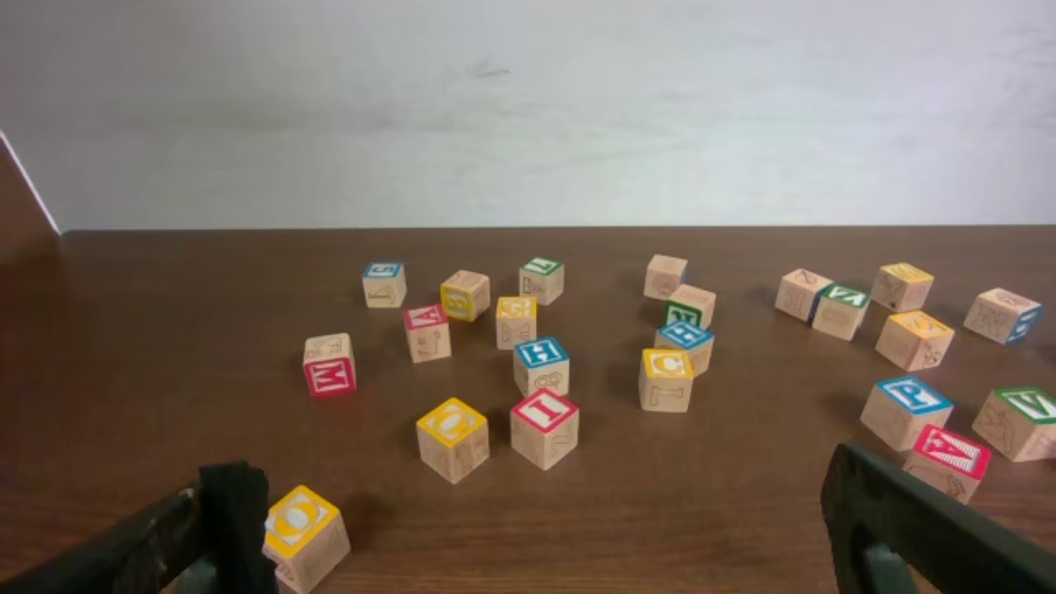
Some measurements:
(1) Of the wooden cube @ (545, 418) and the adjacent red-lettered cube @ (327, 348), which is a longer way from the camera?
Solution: The adjacent red-lettered cube
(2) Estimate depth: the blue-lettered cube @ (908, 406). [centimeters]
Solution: 31.9 cm
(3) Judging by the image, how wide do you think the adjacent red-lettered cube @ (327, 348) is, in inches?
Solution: 1.3 in
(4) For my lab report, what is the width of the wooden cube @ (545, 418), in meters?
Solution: 0.043 m
